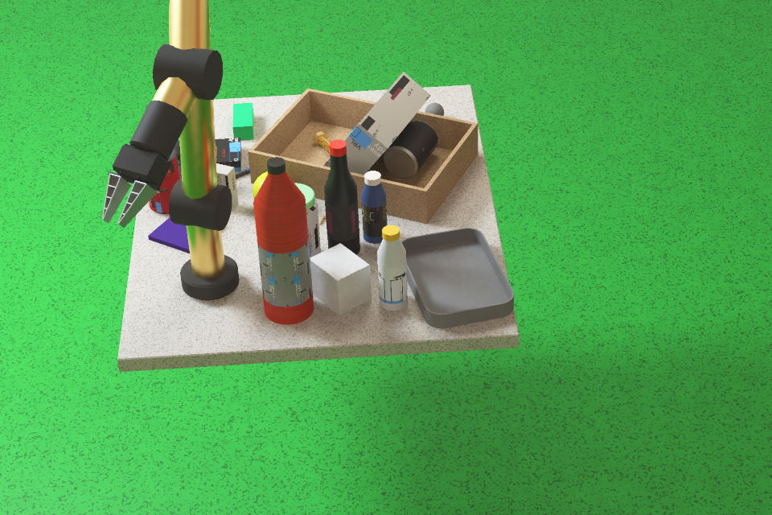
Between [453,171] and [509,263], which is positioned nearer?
[453,171]

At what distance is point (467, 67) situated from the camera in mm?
4882

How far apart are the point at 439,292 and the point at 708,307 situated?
1.29 m

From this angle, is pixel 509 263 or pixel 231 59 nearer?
pixel 509 263

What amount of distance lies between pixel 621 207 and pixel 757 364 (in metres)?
0.71

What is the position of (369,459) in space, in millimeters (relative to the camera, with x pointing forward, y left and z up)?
(3495, 37, -449)

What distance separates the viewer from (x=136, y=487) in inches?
135.80

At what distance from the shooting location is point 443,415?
3.60 metres

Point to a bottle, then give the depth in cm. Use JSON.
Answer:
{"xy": [373, 208], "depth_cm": 288.2}

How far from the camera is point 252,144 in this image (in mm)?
3224

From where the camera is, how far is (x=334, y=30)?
510.5 cm

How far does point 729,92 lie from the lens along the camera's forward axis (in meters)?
4.71

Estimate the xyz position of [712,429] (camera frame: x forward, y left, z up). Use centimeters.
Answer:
(353.4, -73.7, -38.7)

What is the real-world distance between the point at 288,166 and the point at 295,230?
1.405ft

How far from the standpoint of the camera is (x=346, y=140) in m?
2.98

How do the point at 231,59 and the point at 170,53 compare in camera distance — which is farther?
the point at 231,59

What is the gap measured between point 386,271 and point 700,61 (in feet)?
8.01

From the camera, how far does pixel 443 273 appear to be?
2843 millimetres

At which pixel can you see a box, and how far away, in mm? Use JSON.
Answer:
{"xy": [340, 278], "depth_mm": 2719}
